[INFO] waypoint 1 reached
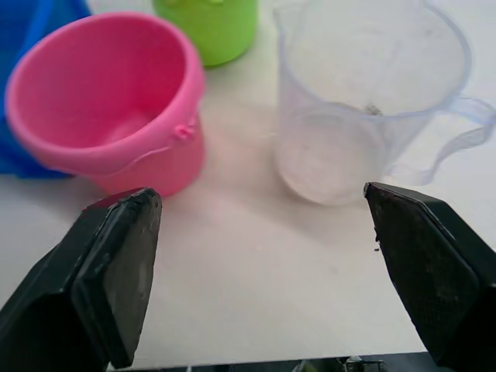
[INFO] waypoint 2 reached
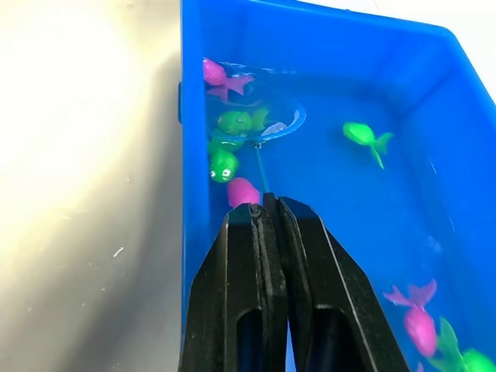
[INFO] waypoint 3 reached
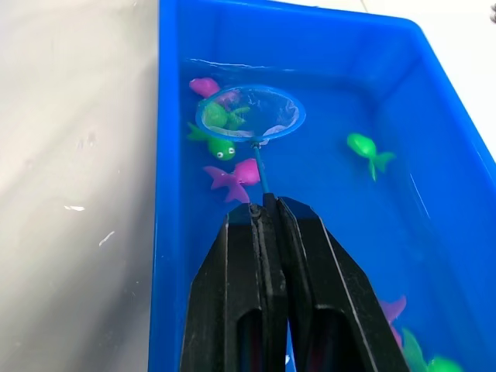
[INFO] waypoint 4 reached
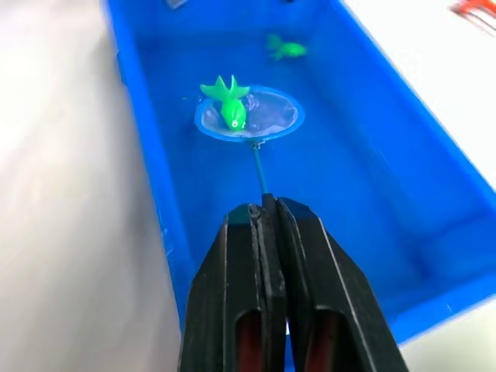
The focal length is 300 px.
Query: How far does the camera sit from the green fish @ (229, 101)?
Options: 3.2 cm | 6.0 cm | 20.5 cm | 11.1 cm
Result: 20.5 cm
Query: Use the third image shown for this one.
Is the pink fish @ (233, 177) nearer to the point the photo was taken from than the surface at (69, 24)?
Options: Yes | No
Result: Yes
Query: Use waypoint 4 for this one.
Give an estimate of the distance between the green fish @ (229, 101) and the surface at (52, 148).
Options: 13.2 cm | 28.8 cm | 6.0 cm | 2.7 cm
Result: 13.2 cm
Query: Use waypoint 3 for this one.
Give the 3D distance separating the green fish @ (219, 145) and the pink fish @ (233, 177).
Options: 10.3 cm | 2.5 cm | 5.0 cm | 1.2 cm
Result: 2.5 cm
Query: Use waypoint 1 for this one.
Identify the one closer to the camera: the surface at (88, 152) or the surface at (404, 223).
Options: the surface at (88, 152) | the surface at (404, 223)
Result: the surface at (404, 223)
